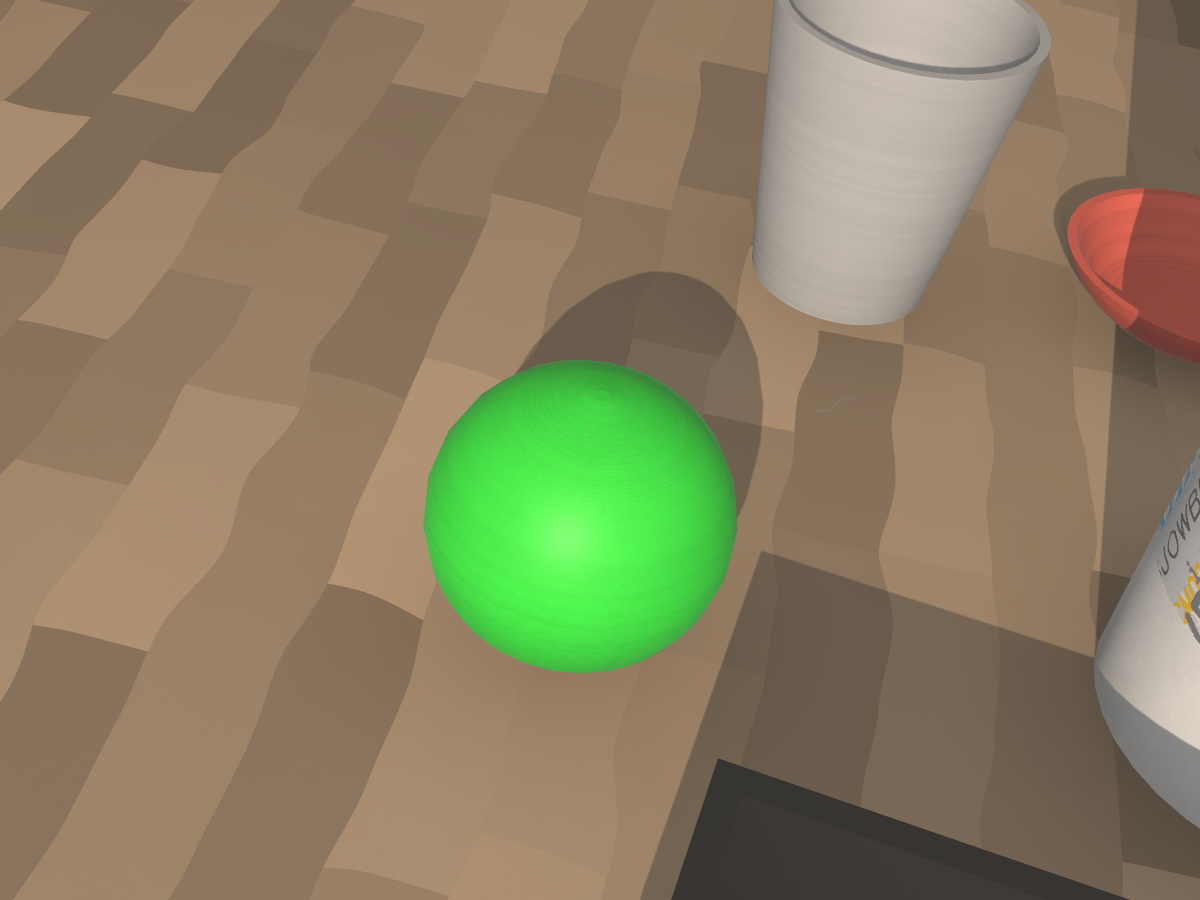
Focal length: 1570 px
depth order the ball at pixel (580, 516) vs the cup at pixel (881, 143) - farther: The cup.
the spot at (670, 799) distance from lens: 324 millimetres.
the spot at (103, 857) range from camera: 296 millimetres.
